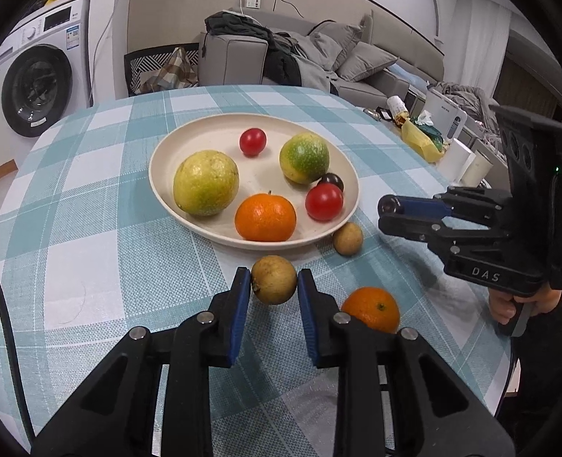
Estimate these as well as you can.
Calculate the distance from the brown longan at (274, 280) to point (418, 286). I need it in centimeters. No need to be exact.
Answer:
14 cm
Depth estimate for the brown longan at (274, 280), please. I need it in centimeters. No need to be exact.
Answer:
12 cm
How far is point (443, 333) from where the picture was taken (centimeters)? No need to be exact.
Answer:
14 cm
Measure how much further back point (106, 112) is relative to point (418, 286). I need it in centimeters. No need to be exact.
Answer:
9 cm
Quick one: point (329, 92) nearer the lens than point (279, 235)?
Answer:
no
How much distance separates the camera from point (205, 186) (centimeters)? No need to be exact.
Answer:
14 cm
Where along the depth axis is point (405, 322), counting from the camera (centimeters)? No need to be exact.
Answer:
15 cm
